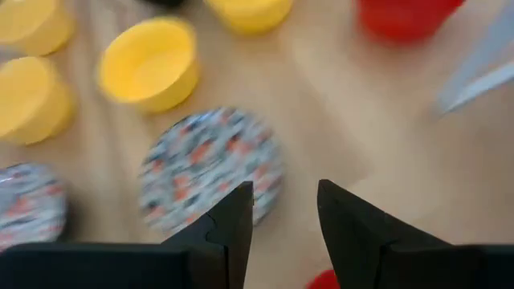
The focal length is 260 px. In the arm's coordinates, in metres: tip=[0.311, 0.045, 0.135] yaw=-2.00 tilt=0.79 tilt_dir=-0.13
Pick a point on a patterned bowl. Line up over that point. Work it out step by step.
Patterned bowl: at (217, 152)
Where the gripper would land: (315, 224)
Error right in the image ~ -0.085 m
Error up in the image ~ 0.066 m
Image right, in the arm's axes = (cos(yaw), sin(yaw)) = (cos(-2.00), sin(-2.00)) = (-0.416, -0.909)
Image up, in the arm's axes = (-sin(yaw), cos(yaw)) = (0.909, -0.416)
Move = error right * image right + error up * image up = -0.085 * (-0.416, -0.909) + 0.066 * (0.909, -0.416) = (0.095, 0.050) m
Target = tip + move = (0.311, 0.045) + (0.095, 0.050) = (0.406, 0.095) m
Distance to move = sqrt(0.095**2 + 0.050**2) = 0.107 m
Already lined up (within 0.02 m)? 0.107 >= 0.02, so no
